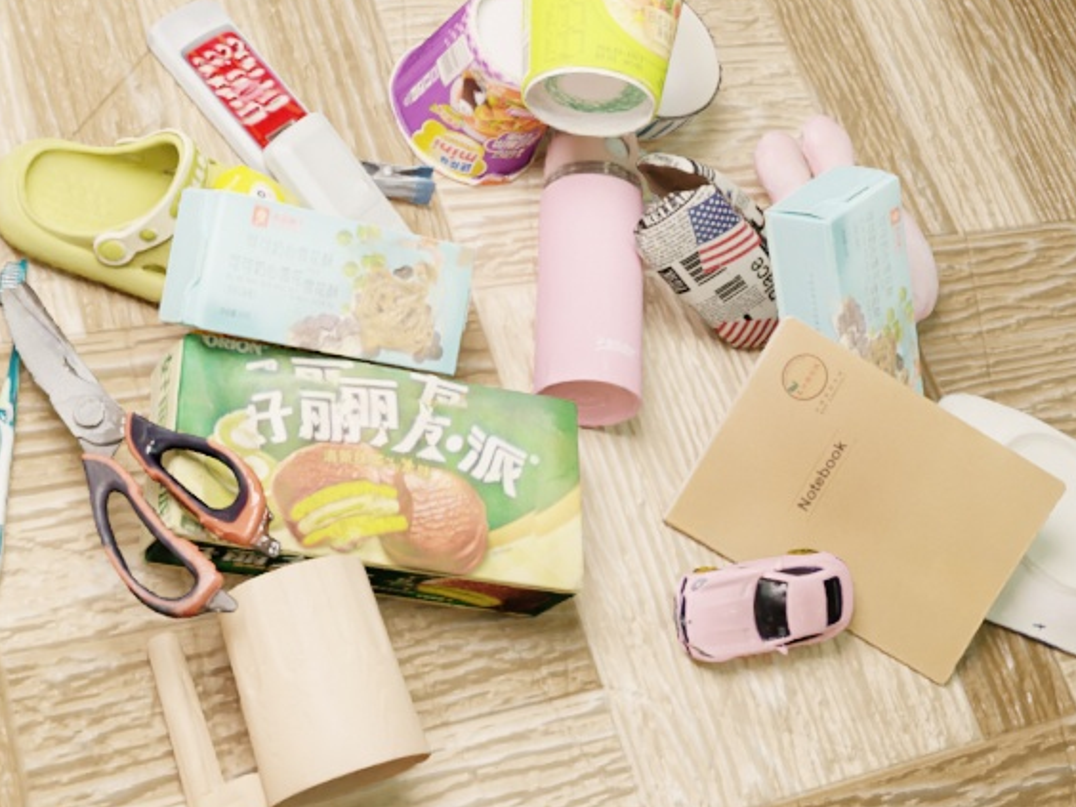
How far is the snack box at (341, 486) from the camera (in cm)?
95.8
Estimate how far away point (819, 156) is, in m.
1.165
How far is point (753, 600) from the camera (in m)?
1.008
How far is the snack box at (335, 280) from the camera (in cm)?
96.5
